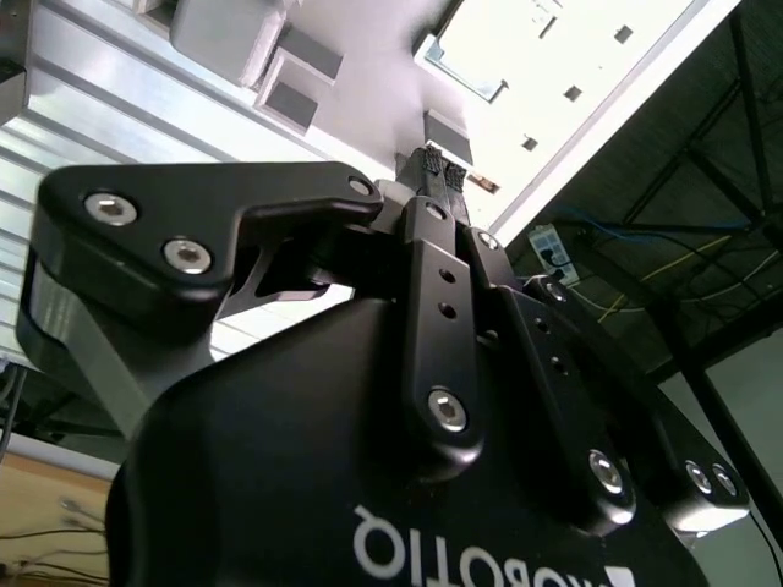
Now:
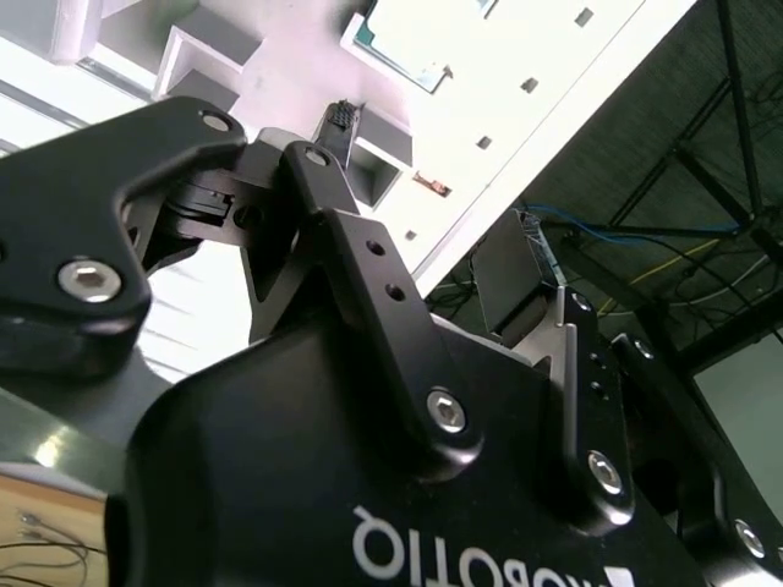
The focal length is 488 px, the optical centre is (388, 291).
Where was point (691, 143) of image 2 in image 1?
[702, 143]
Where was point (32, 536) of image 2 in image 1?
[70, 523]
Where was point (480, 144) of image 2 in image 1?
[525, 146]
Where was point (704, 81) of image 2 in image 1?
[715, 82]
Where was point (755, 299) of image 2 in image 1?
[766, 294]
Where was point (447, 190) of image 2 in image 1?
[495, 187]
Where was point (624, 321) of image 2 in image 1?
[635, 317]
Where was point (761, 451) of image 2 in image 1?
[773, 442]
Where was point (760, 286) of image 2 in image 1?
[770, 282]
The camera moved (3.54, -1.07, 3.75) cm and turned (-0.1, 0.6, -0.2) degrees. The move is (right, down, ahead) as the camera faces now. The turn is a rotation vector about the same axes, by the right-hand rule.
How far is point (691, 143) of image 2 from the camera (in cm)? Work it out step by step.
In image 1: (702, 143)
Lens distortion: small
Corrected for the turn = (702, 143) rotated by (0.1, -0.6, 0.2) degrees = (695, 144)
Shift in x = 695 - 691 = 4 px, too small to triangulate
Estimated depth ≈ 109.9 cm
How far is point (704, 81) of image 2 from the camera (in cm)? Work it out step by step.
In image 1: (715, 82)
Lens distortion: small
Corrected for the turn = (715, 82) rotated by (0.1, -0.6, 0.2) degrees = (709, 84)
Shift in x = 709 - 704 = 5 px, too small to triangulate
Estimated depth ≈ 100.8 cm
